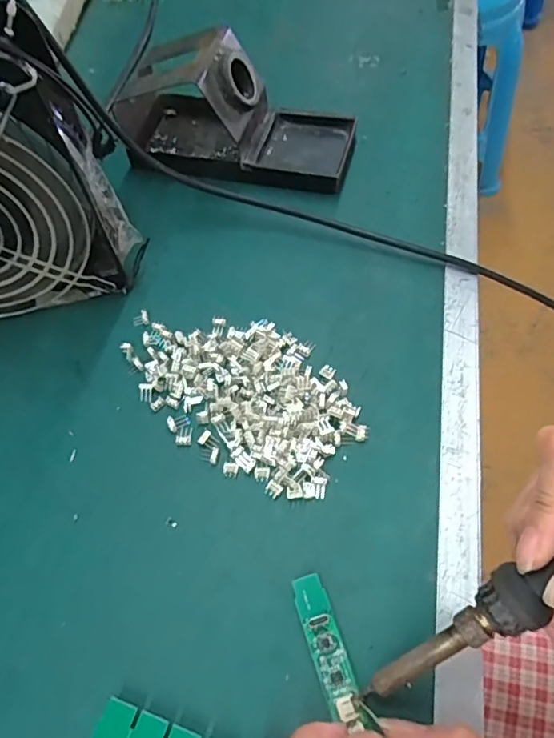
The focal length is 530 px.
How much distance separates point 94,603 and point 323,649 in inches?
4.19

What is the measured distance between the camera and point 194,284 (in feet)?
1.10

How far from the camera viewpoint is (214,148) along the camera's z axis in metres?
0.40

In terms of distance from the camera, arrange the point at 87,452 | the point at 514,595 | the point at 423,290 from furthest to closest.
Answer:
the point at 423,290, the point at 87,452, the point at 514,595

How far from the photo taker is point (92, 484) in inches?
10.63

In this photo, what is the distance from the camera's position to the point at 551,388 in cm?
116.7

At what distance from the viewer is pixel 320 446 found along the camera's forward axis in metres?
0.27

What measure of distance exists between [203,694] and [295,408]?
0.442 feet

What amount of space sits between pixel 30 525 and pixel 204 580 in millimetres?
92

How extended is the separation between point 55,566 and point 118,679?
0.06 m

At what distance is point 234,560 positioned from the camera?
0.814ft

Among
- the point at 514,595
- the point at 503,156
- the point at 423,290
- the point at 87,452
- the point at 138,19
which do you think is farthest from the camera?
the point at 503,156

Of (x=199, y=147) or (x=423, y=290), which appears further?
(x=199, y=147)

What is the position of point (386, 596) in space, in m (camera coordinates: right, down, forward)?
(0.049, 0.101, 0.234)

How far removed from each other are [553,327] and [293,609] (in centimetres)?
118.4

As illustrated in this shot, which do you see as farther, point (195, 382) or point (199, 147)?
point (199, 147)

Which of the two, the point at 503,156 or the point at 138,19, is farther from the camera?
the point at 503,156

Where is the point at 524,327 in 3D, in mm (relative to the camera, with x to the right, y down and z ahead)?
(584, -97, 1241)

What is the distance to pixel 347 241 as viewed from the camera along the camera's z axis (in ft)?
1.14

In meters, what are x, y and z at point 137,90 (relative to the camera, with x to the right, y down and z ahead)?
(-0.092, -0.183, 0.346)

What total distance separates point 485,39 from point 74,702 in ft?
4.99

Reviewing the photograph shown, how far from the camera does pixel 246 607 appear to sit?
0.24 meters

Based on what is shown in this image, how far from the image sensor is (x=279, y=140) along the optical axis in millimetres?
397
